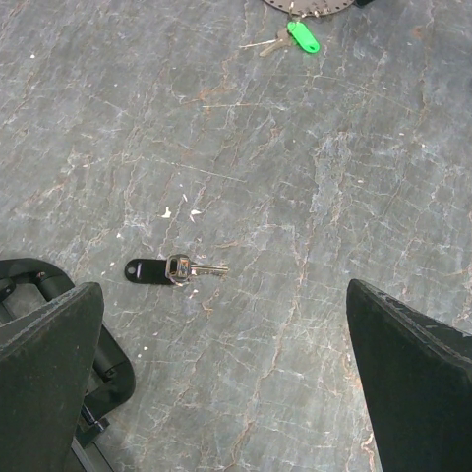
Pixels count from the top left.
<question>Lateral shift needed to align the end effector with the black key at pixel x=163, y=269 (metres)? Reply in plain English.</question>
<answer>The horizontal offset in the image from the tool tip to the black key at pixel x=163, y=269 is 0.051 metres to the left.</answer>
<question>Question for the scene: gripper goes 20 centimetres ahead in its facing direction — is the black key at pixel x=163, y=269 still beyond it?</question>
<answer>No.</answer>
